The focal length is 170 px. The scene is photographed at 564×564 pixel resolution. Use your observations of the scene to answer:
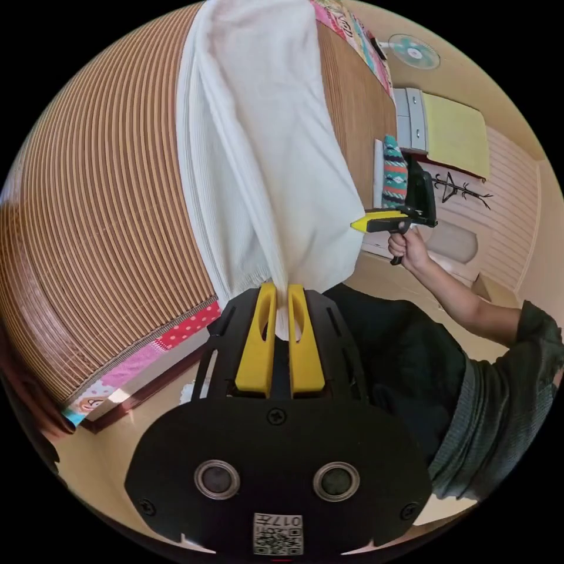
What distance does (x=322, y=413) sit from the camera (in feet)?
0.16

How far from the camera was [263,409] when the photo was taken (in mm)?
49

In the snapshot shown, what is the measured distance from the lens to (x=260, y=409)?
0.161ft
